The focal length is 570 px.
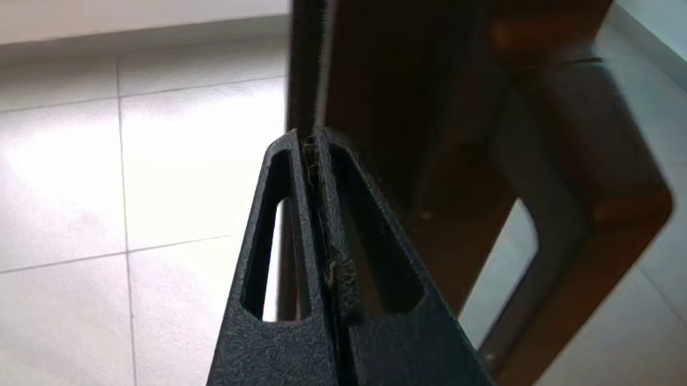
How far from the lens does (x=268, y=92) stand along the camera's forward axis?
191.1 centimetres

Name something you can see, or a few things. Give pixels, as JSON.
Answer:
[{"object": "bar handle", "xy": [591, 196]}, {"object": "door", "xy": [406, 3]}]

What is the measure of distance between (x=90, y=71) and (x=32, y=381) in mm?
1136

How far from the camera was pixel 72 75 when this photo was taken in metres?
1.907

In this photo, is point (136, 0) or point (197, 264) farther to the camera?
point (136, 0)

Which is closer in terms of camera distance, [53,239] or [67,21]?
[53,239]

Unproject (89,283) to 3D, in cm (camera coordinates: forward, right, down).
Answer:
(138.9, -64.8, 23.2)

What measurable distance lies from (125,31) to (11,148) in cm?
67.6

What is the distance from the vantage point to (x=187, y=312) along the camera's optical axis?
4.498 ft

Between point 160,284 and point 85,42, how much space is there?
3.743 feet

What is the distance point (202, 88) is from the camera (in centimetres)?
190.7

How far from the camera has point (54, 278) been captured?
1386 mm

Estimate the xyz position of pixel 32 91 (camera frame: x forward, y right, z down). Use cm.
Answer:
(183.6, -108.2, -35.3)

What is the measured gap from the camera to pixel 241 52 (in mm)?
2066

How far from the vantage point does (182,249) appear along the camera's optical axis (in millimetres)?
1481

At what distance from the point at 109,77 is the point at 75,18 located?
33.8 cm

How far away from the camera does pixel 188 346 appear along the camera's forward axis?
4.320ft

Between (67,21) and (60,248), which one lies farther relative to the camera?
(67,21)
